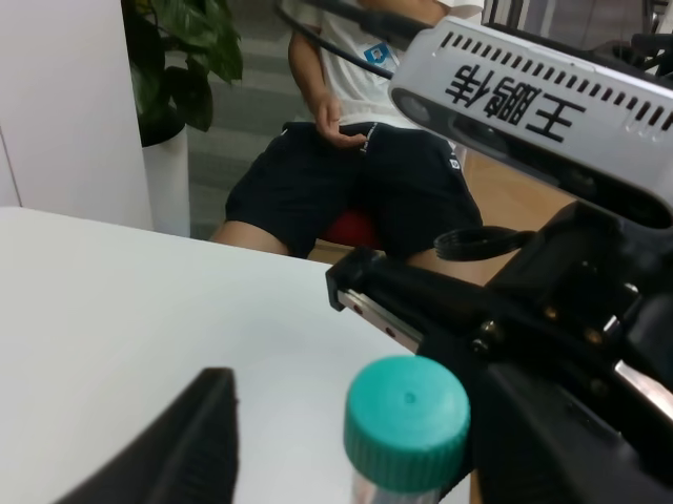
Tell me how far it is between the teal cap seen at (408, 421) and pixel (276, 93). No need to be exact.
2.41 m

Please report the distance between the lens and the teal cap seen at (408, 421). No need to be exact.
0.12 m

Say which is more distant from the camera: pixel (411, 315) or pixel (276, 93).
Pixel (276, 93)

